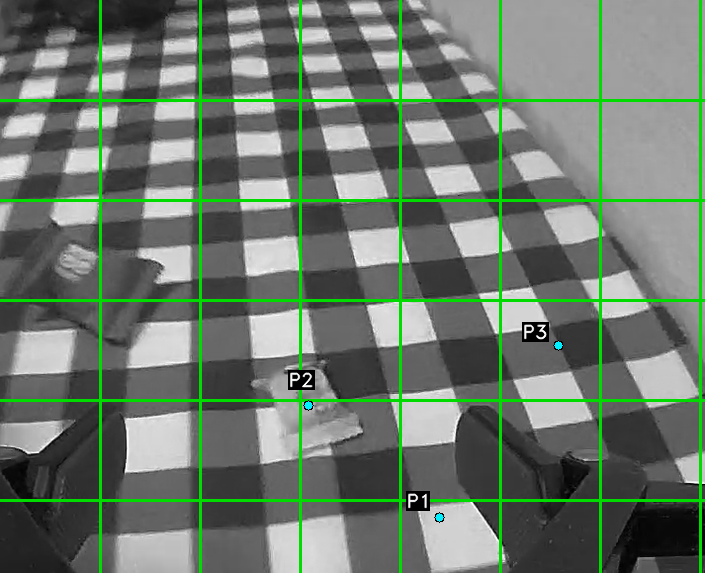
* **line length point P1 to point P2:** 68 millimeters.
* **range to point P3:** 331 millimeters.
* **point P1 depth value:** 263 millimeters.
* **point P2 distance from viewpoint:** 289 millimeters.
